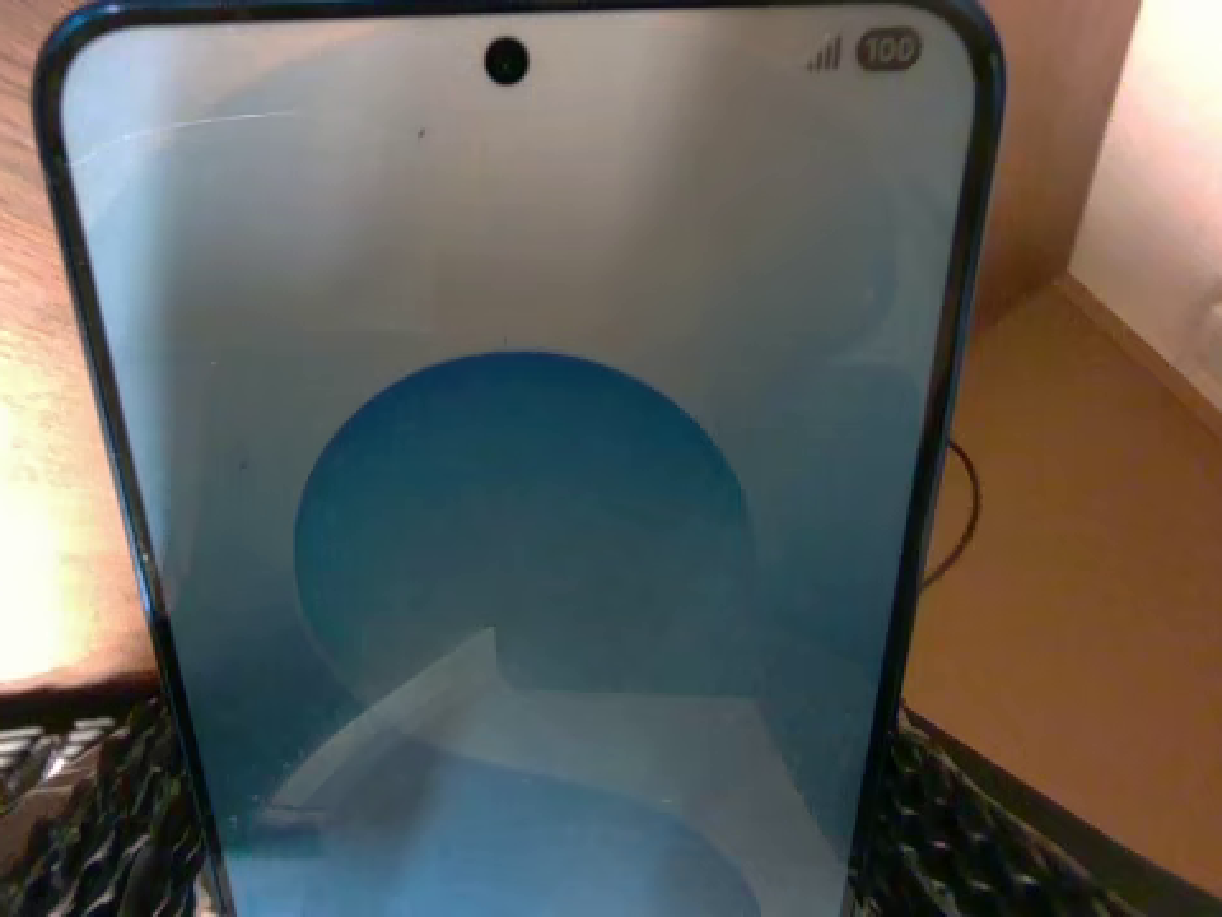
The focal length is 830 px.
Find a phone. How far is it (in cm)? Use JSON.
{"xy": [518, 255], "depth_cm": 6.9}
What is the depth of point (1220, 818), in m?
0.74
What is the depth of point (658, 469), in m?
0.08
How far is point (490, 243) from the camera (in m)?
0.07
